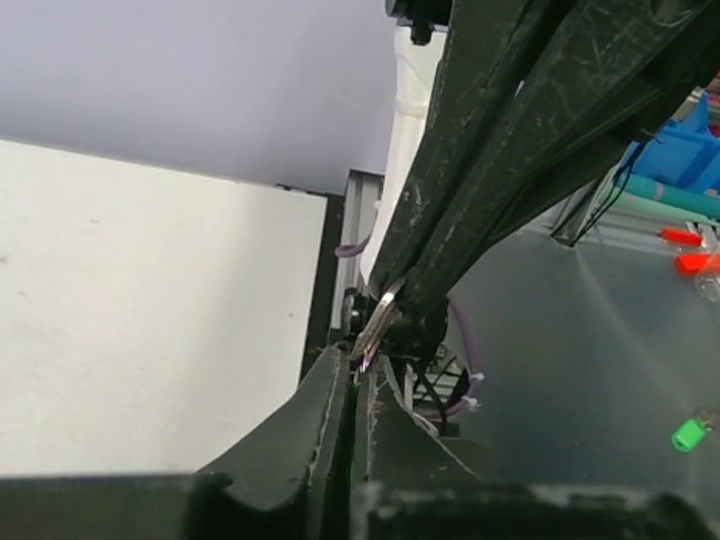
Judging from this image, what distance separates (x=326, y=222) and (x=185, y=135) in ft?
0.70

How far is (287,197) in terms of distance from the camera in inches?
30.24

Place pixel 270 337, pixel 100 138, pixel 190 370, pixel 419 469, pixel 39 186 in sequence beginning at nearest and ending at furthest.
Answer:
pixel 419 469 < pixel 190 370 < pixel 270 337 < pixel 39 186 < pixel 100 138

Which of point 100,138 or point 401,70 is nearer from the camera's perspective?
point 401,70

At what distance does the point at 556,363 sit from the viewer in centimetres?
66.5

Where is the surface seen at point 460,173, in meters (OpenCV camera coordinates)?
(0.020, -0.019, 0.123)

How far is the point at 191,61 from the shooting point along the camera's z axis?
2.323 ft

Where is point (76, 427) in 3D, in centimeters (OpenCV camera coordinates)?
(-24.3, 13.5, 52.3)

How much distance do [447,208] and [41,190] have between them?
695 mm

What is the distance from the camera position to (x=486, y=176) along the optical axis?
120 millimetres

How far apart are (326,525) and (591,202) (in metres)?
0.79

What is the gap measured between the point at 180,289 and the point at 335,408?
1.866 feet

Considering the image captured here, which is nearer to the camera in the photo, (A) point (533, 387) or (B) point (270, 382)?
(B) point (270, 382)

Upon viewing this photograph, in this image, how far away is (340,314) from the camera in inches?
25.76

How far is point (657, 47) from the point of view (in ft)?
0.34

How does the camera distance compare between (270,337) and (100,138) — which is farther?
(100,138)

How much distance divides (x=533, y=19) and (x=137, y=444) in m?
0.51

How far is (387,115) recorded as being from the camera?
29.12 inches

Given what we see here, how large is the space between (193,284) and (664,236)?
0.64 metres

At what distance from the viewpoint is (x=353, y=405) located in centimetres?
10.6

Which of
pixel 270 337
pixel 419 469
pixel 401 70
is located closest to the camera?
pixel 419 469

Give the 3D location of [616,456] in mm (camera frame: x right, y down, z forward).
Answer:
(259, 188, 597)

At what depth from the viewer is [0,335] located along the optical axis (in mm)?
569
